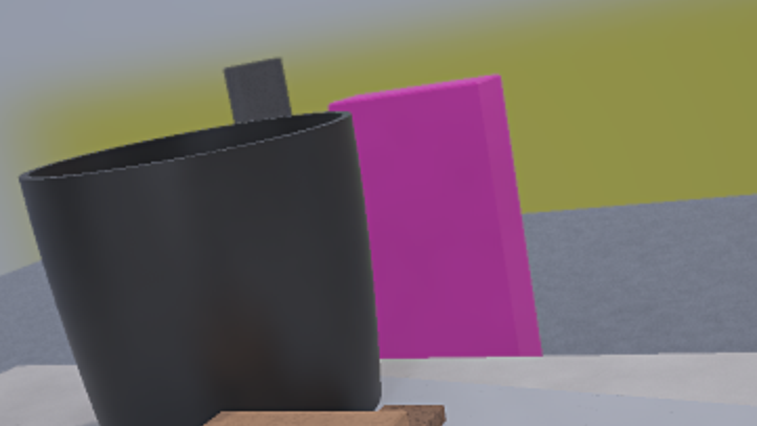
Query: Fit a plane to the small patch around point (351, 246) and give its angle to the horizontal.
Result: 87 degrees
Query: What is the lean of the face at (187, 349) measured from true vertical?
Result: 5 degrees
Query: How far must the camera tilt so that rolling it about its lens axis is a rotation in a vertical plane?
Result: 10 degrees
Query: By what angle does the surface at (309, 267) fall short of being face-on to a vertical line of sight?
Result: 87 degrees
